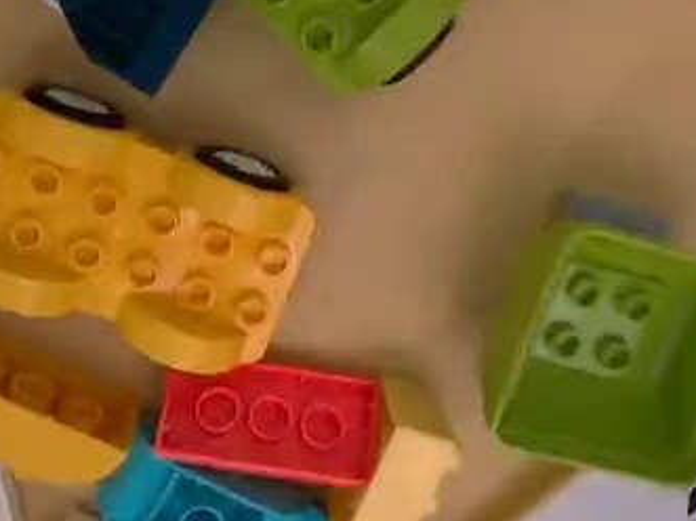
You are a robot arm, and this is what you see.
For the point at (652, 496) versus the yellow curved brick at (26, 400), closer to the camera is the yellow curved brick at (26, 400).
Of the pair the point at (596, 480) and the point at (337, 211), the one farther out is the point at (596, 480).
Measured in 3D, the distance from the point at (596, 480) to the yellow curved brick at (26, 400) is 191 mm.
The point at (95, 91) appears at a camera distance of 232 mm.
The camera sees the point at (249, 221) at a depth of 217 mm.
